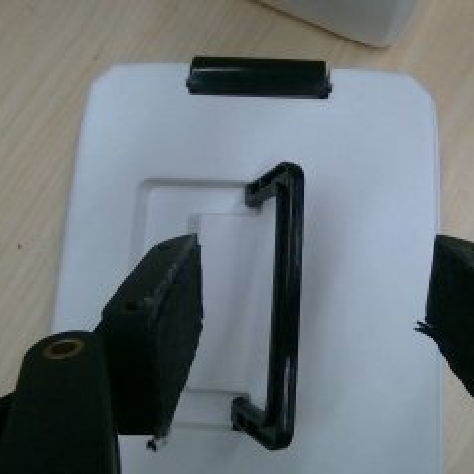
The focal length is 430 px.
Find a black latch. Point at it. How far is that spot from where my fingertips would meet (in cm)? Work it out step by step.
Where the fingertips would meet: pixel (315, 265), depth ≈ 11.4 cm
Black latch: pixel (255, 76), depth ≈ 20.6 cm
Ahead = object depth - fingertip depth = 20.6 - 11.4 = 9.2 cm
Right of the fingertips ≈ -2.1 cm
Down from the fingertips ≈ -8.5 cm
Distance = √(ahead² + right² + down²) = √(9.2² + (-2.1)² + (-8.5)²) = 12.7 cm
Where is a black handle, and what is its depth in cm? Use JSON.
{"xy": [289, 297], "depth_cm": 14.7}
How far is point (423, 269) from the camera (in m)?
0.191
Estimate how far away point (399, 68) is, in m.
0.239
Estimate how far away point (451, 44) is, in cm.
24.1
